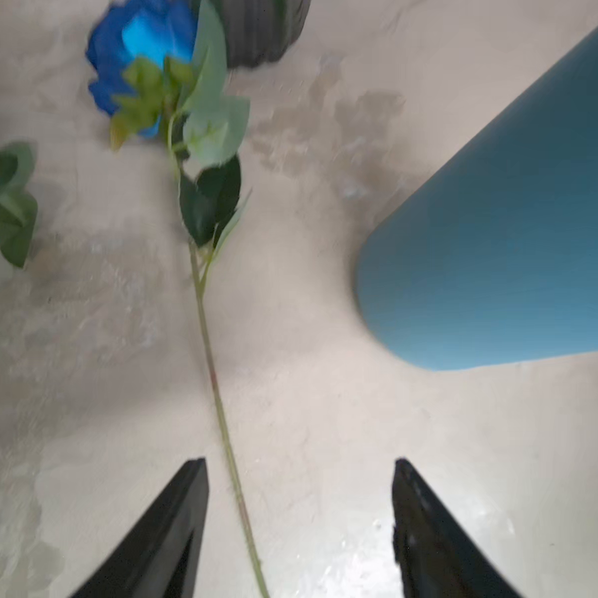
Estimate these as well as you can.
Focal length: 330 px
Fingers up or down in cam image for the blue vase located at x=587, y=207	Up.
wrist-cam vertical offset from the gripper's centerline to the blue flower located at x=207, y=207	1.6 inches up.
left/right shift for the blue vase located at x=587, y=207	2.9 inches right.
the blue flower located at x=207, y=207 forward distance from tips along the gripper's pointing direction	5.1 inches.
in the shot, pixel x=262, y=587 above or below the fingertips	Below.
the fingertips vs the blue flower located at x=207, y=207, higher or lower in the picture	Lower.
